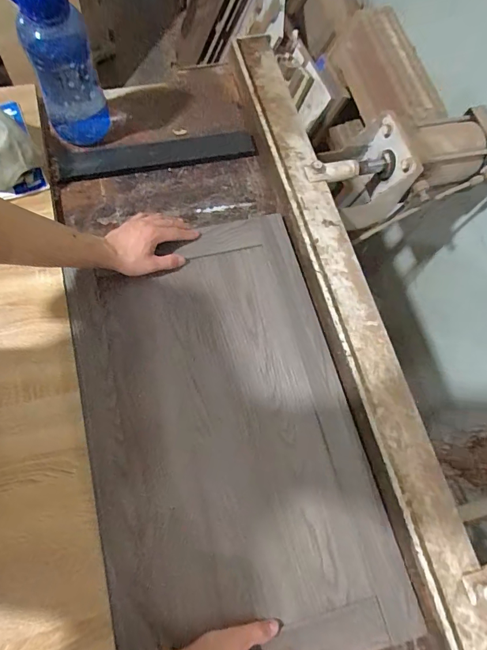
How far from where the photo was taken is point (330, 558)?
1.661 ft

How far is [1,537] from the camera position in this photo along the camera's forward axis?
444 mm

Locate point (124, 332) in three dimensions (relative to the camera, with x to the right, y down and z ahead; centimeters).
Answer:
(-18.7, 1.2, 56.8)

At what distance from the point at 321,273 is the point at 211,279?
18.3cm

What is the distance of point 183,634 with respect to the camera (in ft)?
1.474

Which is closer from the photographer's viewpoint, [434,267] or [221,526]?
[221,526]

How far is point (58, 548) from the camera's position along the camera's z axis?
455 millimetres

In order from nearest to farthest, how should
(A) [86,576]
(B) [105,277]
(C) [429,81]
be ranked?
(A) [86,576] → (B) [105,277] → (C) [429,81]

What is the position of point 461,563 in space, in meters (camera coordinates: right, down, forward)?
(0.289, 0.320, 0.510)

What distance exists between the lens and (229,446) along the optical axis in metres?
0.546

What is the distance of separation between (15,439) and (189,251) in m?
0.389

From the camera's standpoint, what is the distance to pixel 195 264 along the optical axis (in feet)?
2.079

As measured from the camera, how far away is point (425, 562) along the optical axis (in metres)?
0.490

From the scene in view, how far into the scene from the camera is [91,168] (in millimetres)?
681

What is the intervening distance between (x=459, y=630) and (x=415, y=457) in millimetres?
214

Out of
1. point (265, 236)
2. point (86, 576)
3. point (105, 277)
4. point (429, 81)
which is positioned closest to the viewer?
point (86, 576)

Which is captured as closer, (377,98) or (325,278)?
(325,278)

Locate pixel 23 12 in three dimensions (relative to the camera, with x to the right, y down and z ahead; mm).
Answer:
(-302, -424, 506)

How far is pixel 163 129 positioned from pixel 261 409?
54.5cm

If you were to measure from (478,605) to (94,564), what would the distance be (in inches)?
19.88

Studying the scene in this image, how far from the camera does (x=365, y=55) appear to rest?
1.054 metres

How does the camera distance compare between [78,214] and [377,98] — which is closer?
[78,214]

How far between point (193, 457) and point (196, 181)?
19.35 inches
